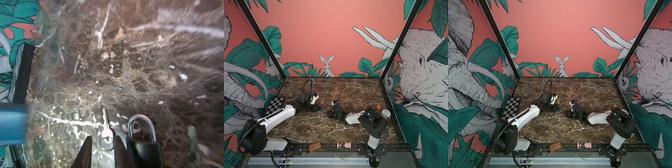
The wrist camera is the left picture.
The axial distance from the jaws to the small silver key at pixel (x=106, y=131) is three centimetres.
